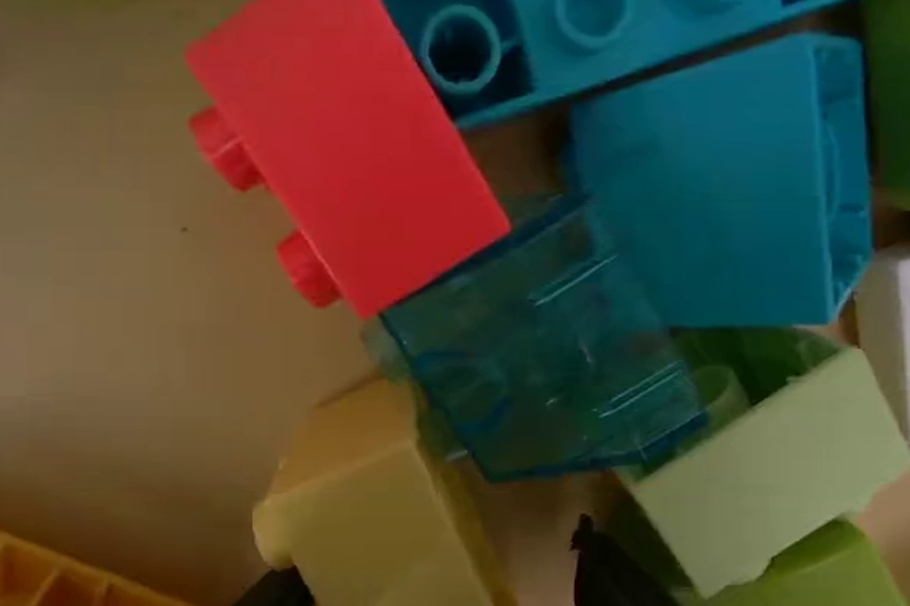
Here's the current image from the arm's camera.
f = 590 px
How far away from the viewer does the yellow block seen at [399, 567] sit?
It's 7.0 cm away.
